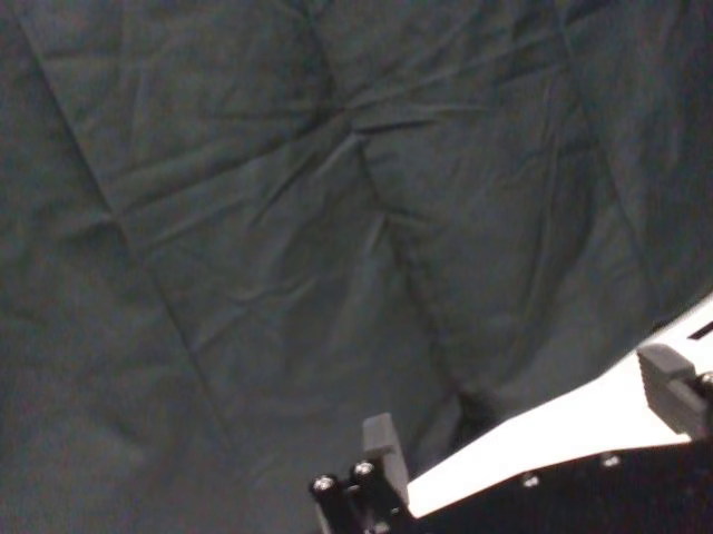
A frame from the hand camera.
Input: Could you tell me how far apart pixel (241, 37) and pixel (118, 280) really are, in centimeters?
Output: 16.9
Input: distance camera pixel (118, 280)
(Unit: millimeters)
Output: 399
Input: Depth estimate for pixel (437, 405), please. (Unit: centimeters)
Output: 52.7
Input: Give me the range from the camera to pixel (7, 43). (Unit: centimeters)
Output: 36.1
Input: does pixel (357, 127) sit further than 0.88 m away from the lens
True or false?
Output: False
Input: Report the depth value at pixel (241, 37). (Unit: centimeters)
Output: 42.2
